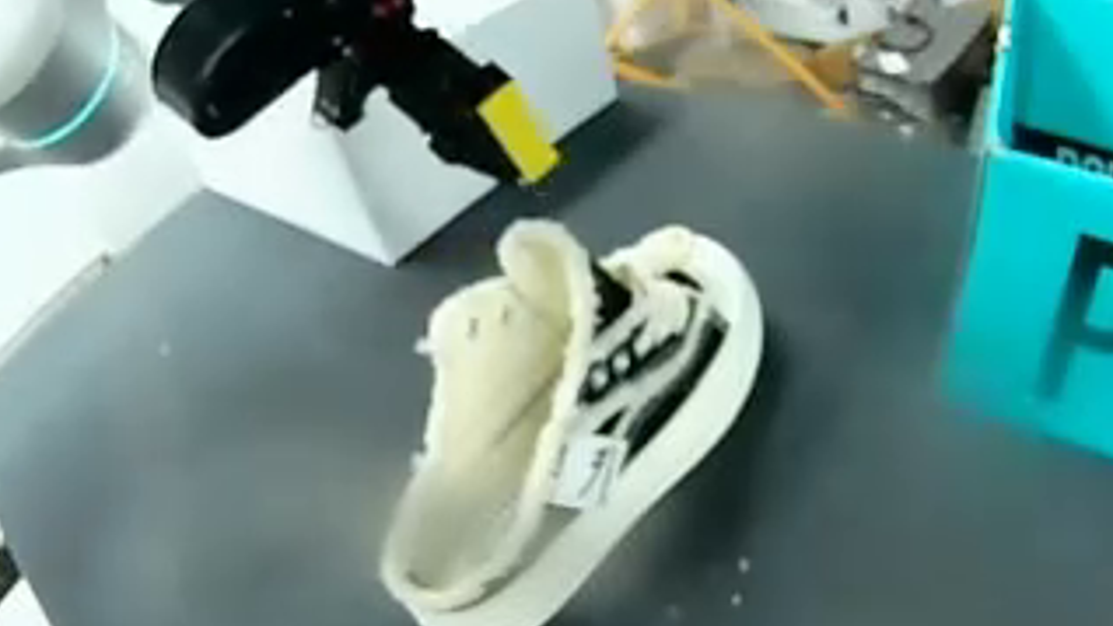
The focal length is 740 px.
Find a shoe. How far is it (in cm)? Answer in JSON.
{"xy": [593, 379], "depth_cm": 32.0}
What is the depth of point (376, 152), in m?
0.50
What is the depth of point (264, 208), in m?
0.67
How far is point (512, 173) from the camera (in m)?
0.29
